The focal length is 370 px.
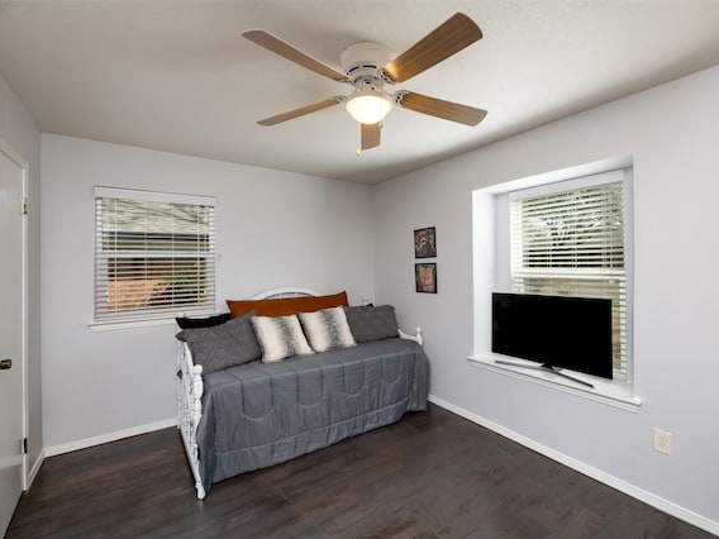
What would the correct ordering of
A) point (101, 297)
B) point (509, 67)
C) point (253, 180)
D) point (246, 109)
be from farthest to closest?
1. point (253, 180)
2. point (101, 297)
3. point (246, 109)
4. point (509, 67)

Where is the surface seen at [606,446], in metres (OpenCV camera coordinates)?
(1.64, 1.17, 2.40)

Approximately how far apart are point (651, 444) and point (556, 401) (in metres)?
0.62

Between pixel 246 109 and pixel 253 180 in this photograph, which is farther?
pixel 253 180

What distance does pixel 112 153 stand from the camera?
324 centimetres

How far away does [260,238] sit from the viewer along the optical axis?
13.0 feet

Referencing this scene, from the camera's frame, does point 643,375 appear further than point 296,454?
No

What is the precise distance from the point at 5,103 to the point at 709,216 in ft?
13.0

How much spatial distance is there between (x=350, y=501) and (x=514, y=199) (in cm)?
272

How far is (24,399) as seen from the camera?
2454 millimetres

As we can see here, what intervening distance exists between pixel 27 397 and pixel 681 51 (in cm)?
427

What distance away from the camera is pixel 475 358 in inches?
132

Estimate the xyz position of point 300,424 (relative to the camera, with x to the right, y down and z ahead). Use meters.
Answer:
(-0.45, 1.19, 2.88)

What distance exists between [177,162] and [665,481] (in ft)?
14.3

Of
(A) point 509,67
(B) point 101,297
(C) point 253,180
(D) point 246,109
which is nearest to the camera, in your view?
(A) point 509,67

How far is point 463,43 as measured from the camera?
1342 mm

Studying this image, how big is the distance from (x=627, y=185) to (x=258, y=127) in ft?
8.76

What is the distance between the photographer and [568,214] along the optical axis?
292cm

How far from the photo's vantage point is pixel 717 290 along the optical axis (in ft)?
6.29

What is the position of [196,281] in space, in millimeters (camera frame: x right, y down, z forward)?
(-1548, 116, 3637)

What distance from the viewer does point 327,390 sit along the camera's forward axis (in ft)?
9.90

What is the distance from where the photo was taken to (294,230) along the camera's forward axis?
13.8ft
